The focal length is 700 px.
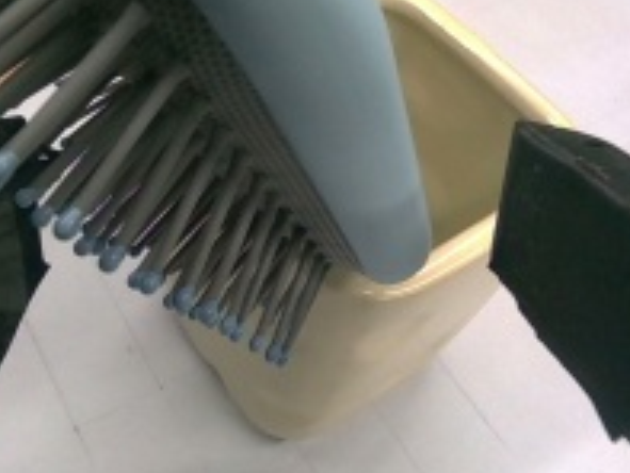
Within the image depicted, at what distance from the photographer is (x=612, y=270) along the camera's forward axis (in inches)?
3.52

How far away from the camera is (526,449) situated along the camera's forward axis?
245 mm

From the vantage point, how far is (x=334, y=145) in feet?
0.275

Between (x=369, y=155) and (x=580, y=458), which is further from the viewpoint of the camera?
(x=580, y=458)

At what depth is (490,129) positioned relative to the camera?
0.189 m

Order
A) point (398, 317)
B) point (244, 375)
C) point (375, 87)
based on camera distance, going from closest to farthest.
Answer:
point (375, 87) → point (398, 317) → point (244, 375)

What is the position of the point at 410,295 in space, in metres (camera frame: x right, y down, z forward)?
(0.019, 0.012, 0.143)

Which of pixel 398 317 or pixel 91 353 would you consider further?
pixel 91 353

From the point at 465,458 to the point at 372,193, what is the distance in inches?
6.78

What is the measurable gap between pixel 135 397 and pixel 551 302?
16.1 cm

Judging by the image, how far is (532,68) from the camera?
0.354 metres

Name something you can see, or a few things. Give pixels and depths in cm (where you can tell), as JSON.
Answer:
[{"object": "cup", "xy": [388, 308], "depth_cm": 14.3}, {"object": "brush", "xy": [196, 52]}]

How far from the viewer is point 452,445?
0.240m

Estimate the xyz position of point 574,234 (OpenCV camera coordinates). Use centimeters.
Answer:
(3.4, 0.0, 9.6)

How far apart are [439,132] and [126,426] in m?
0.134

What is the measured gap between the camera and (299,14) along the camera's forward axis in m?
0.071

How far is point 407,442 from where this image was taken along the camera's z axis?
237mm
